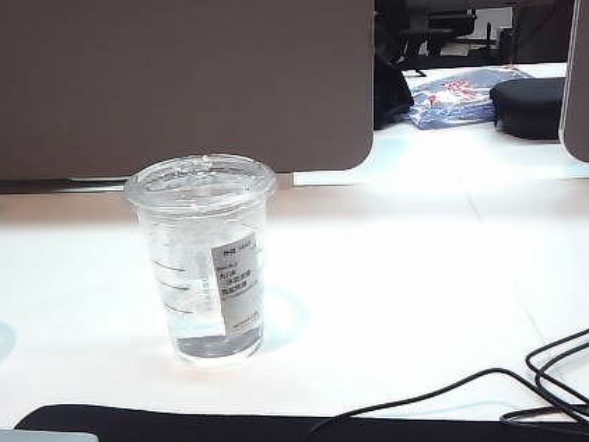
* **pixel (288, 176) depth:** 76.1 centimeters
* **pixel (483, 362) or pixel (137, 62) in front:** pixel (483, 362)
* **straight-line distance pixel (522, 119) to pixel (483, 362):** 56.1 centimeters
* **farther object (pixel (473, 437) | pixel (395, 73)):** pixel (395, 73)
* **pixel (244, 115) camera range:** 70.9 centimeters
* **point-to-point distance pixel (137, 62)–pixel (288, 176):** 21.4 centimeters
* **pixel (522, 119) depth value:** 89.0 centimeters
